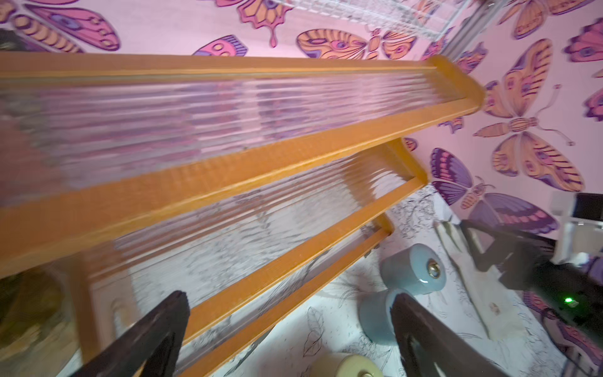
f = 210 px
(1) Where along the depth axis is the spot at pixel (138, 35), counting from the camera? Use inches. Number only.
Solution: 11.7
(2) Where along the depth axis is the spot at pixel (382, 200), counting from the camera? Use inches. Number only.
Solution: 13.6
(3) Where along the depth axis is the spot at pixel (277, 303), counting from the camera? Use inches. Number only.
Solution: 13.8
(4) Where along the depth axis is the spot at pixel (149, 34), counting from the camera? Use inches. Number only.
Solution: 11.9
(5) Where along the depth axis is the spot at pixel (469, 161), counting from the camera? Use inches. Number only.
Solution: 25.0
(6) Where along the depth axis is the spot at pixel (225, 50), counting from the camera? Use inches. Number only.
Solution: 14.4
